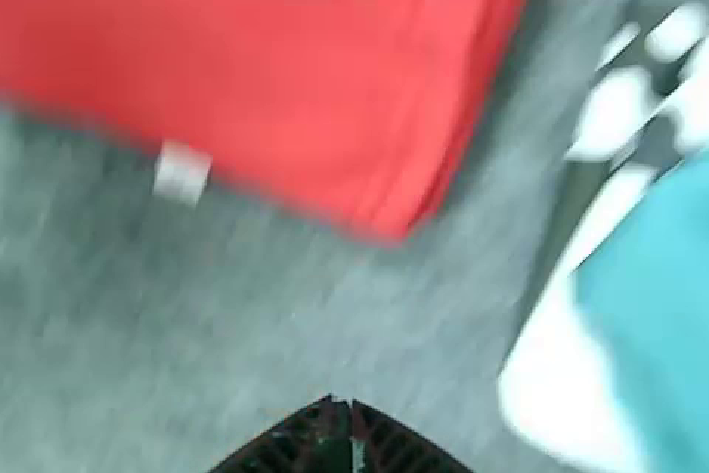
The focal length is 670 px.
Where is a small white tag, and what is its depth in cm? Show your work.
Pixel: (183, 167)
Edge pixels: (157, 166), (207, 180)
Span in pixels = sqrt((207 - 157)^2 + (180 - 166)^2) = 52 px
True span: about 1.6 cm
Depth = focal length * true span / span in pixels = 670 * 1.6 / 52 = 20.6 cm
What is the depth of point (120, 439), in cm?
24.9
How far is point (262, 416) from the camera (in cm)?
24.1
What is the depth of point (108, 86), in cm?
18.8
